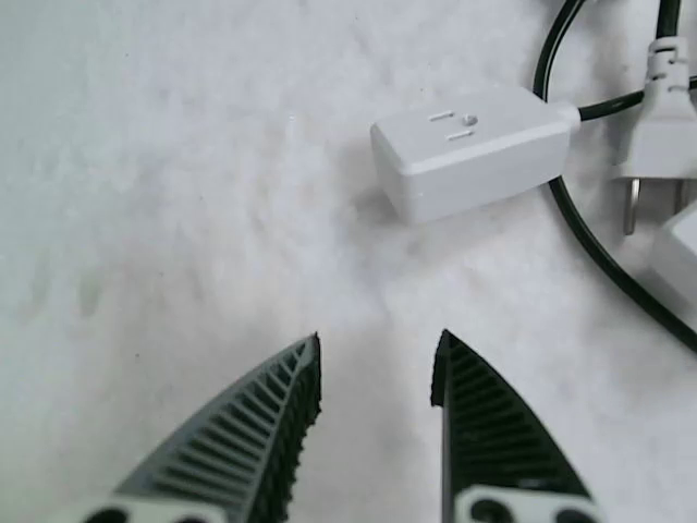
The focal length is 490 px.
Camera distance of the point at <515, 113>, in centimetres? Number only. 12.2
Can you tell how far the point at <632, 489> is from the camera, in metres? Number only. 0.119
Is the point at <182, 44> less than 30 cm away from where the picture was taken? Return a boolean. true
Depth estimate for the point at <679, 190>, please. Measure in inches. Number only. 5.0
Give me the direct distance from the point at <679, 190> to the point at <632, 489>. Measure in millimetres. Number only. 75
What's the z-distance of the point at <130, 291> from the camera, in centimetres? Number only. 15.6
